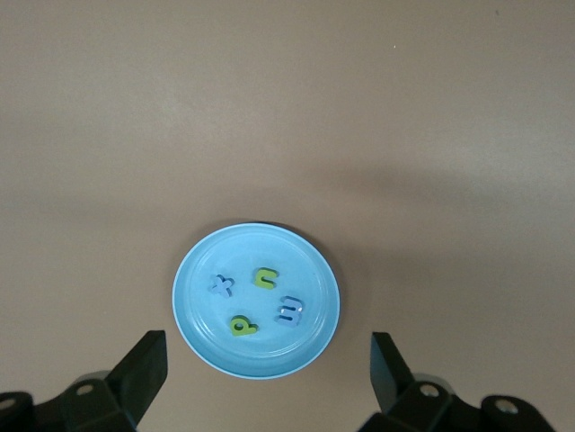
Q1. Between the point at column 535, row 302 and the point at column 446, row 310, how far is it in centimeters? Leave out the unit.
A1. 11.0

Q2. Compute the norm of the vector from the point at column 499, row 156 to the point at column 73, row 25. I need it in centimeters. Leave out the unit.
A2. 50.0

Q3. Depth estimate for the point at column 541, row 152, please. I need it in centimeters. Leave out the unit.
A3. 39.4

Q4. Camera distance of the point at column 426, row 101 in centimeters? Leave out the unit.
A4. 38.6

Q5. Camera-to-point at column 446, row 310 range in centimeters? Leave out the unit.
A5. 43.6

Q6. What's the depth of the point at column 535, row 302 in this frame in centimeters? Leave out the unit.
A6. 43.0

